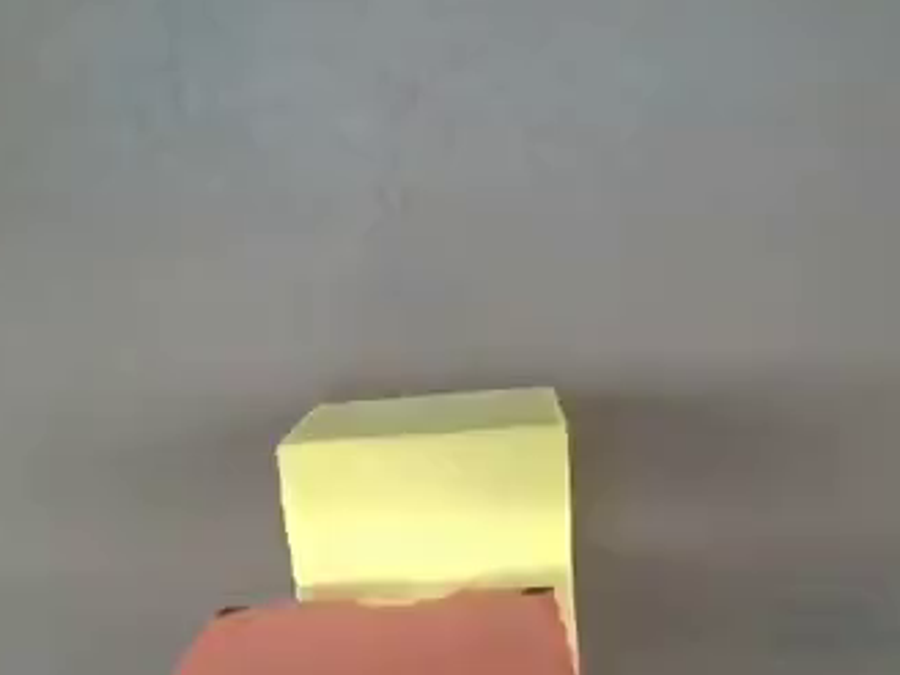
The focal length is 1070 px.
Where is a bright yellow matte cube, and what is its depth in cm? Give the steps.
Pixel: (418, 498)
Edges: (285, 525), (568, 515)
Size in the image = √((568 − 285)² + (525 − 515)²) = 283 px
Physical size ≈ 5.9 cm
Distance = focal length × physical size ÷ size in the image = 1070 × 5.9 ÷ 283 = 22.3 cm
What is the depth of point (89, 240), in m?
0.272
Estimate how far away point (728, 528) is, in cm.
28.4
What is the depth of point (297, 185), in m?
0.267
